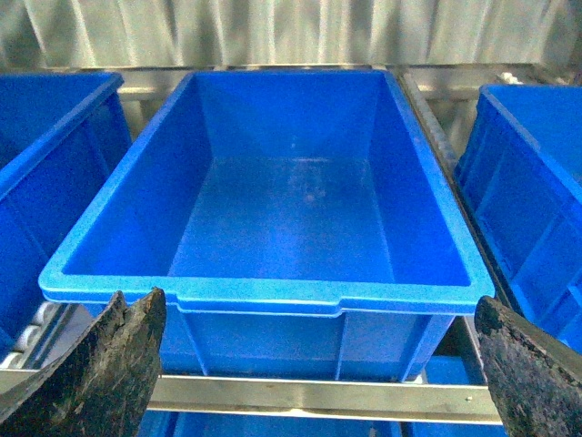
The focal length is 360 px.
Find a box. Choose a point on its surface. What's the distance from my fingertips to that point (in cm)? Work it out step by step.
Where the fingertips would meet: pixel (319, 304), depth ≈ 10.0 cm
Box: pixel (292, 219), depth ≈ 58.3 cm
Forward = object depth - fingertip depth = 58.3 - 10.0 = 48.3 cm
Right of the fingertips ≈ -0.6 cm
Down from the fingertips ≈ -2.7 cm
Straight-line distance = sqrt(forward^2 + right^2 + down^2) = sqrt(48.3^2 + (-0.6)^2 + (-2.7)^2) = 48.4 cm
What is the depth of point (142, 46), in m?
1.200
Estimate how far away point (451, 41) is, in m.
1.302
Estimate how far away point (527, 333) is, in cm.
7.9
